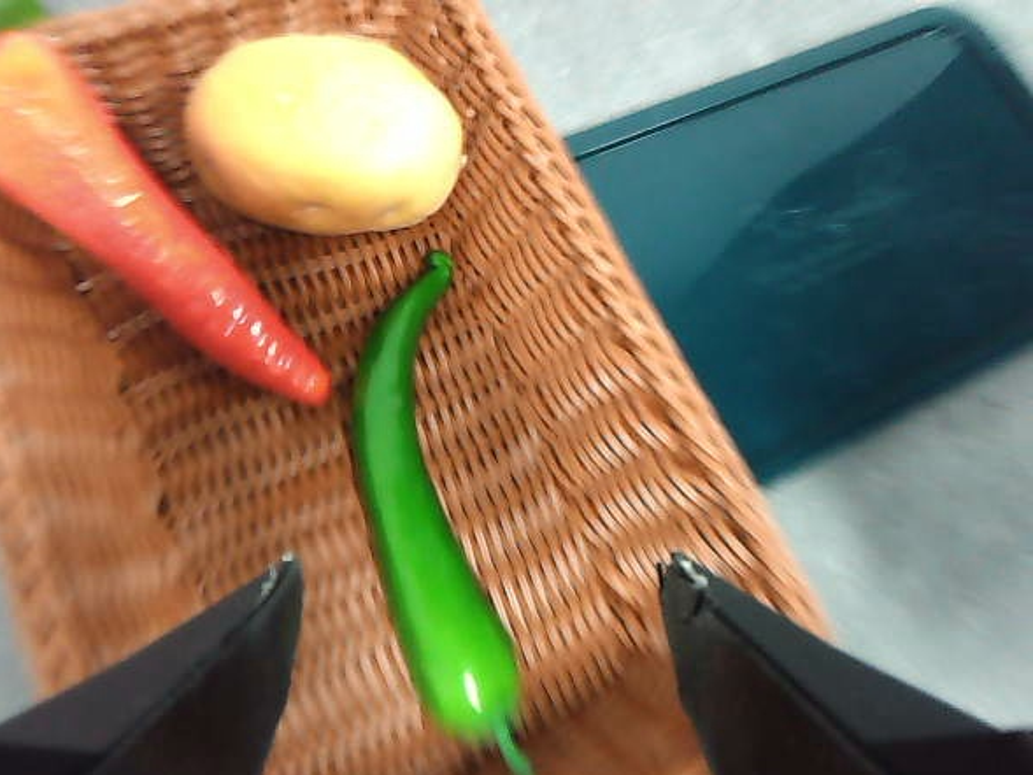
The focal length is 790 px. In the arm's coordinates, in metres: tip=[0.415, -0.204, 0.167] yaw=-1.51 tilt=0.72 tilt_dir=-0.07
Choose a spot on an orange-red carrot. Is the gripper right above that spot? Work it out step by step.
Orange-red carrot: pixel (123, 211)
Going straight down, the gripper lands at: (447, 640)
Offset right in the image ≈ -0.097 m
Offset up in the image ≈ 0.120 m
Image right, in the arm's axes = (cos(yaw), sin(yaw)) = (cos(-1.51), sin(-1.51)) = (0.061, -0.998)
Image up, in the arm's axes = (-sin(yaw), cos(yaw)) = (0.998, 0.061)
Move = offset right × image right + offset up × image up = -0.097 × (0.061, -0.998) + 0.120 × (0.998, 0.061) = (0.114, 0.104) m
New position = tip + move = (0.415, -0.204) + (0.114, 0.104) = (0.529, -0.100) m
Length of the move = √(0.114² + 0.104²) = 0.154 m
Lined up (within 0.02 m)? 0.154 ≥ 0.02, so no
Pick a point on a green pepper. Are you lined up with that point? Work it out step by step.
Green pepper: pixel (421, 546)
Going straight down, the gripper lands at: (447, 640)
Offset right in the image ≈ -0.007 m
Offset up in the image ≈ 0.027 m
Image right, in the arm's axes = (cos(yaw), sin(yaw)) = (cos(-1.51), sin(-1.51)) = (0.061, -0.998)
Image up, in the arm's axes = (-sin(yaw), cos(yaw)) = (0.998, 0.061)
Move = offset right × image right + offset up × image up = -0.007 × (0.061, -0.998) + 0.027 × (0.998, 0.061) = (0.027, 0.009) m
New position = tip + move = (0.415, -0.204) + (0.027, 0.009) = (0.442, -0.195) m
Length of the move = √(0.027² + 0.009²) = 0.028 m
Lined up (within 0.02 m)? 0.028 ≥ 0.02, so no
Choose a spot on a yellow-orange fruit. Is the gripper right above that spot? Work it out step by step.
Yellow-orange fruit: pixel (327, 132)
Going straight down, the gripper lands at: (447, 640)
Offset right in the image ≈ -0.040 m
Offset up in the image ≈ 0.150 m
Image right, in the arm's axes = (cos(yaw), sin(yaw)) = (cos(-1.51), sin(-1.51)) = (0.061, -0.998)
Image up, in the arm's axes = (-sin(yaw), cos(yaw)) = (0.998, 0.061)
Move = offset right × image right + offset up × image up = -0.040 × (0.061, -0.998) + 0.150 × (0.998, 0.061) = (0.147, 0.049) m
New position = tip + move = (0.415, -0.204) + (0.147, 0.049) = (0.562, -0.155) m
Length of the move = √(0.147² + 0.049²) = 0.155 m
Lined up (within 0.02 m)? 0.155 ≥ 0.02, so no
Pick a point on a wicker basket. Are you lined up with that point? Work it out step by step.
Wicker basket: pixel (612, 404)
Going straight down, the gripper lands at: (447, 640)
Offset right in the image ≈ 0.054 m
Offset up in the image ≈ 0.074 m
Image right, in the arm's axes = (cos(yaw), sin(yaw)) = (cos(-1.51), sin(-1.51)) = (0.061, -0.998)
Image up, in the arm's axes = (-sin(yaw), cos(yaw)) = (0.998, 0.061)
Move = offset right × image right + offset up × image up = 0.054 × (0.061, -0.998) + 0.074 × (0.998, 0.061) = (0.077, -0.049) m
New position = tip + move = (0.415, -0.204) + (0.077, -0.049) = (0.492, -0.253) m
Length of the move = √(0.077² + (-0.049)²) = 0.091 m
Lined up (within 0.02 m)? 0.091 ≥ 0.02, so no
